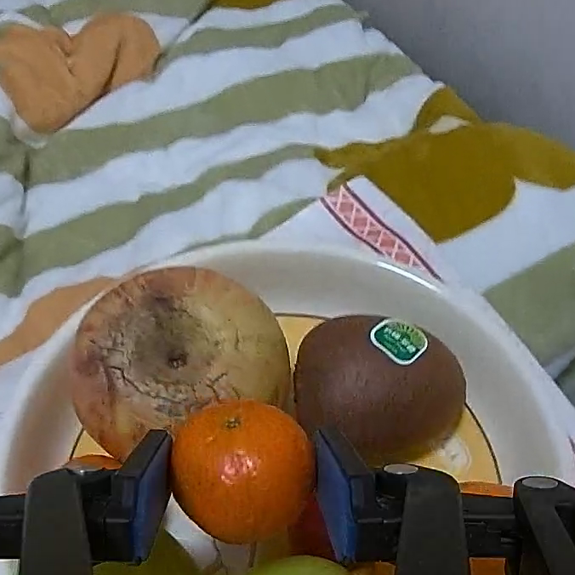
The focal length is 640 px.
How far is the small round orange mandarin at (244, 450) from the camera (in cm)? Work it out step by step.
Actual size ≈ 3.4 cm
Opposite edges: (244, 399), (244, 546)
Apparent size = 546 - 399 = 147 px
Depth = focal length * actual size / apparent size = 640 * 3.4 / 147 = 14.8 cm
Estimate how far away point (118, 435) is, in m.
0.190
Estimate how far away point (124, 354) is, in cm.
19.4
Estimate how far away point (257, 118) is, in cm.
67.5
